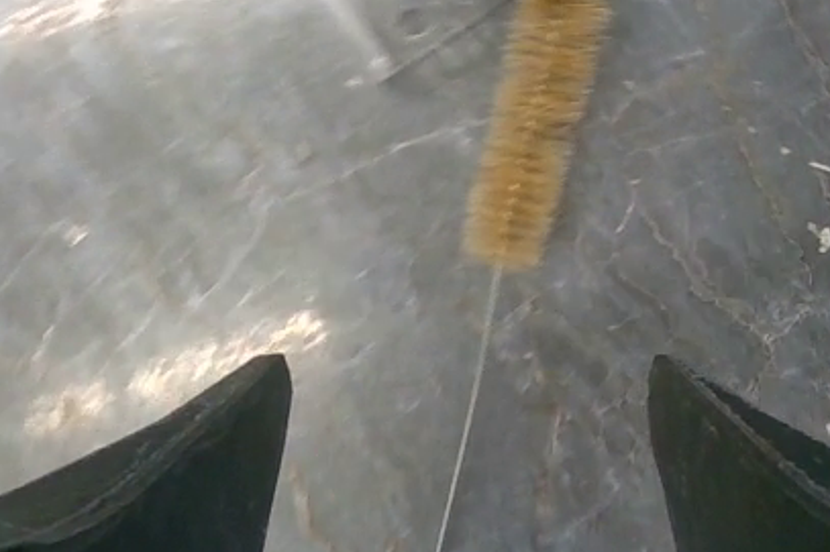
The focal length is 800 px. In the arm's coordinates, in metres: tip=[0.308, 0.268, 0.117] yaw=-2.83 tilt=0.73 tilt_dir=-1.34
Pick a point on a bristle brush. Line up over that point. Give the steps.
Bristle brush: pixel (559, 21)
Going straight down, the gripper lands at: (444, 286)
Gap right in the image: about 0.031 m
Gap up in the image: about 0.076 m
Image right, in the arm's axes = (cos(yaw), sin(yaw)) = (cos(-2.83), sin(-2.83)) = (-0.952, -0.307)
Image up, in the arm's axes = (-sin(yaw), cos(yaw)) = (0.307, -0.952)
Move = gap right * image right + gap up * image up = 0.031 * (-0.952, -0.307) + 0.076 * (0.307, -0.952) = (-0.006, -0.082) m
Goal = tip + move = (0.308, 0.268) + (-0.006, -0.082) = (0.302, 0.186) m
Distance to move = sqrt((-0.006)^2 + (-0.082)^2) = 0.082 m
Lined up before moving (within 0.02 m)? 0.082 >= 0.02, so no
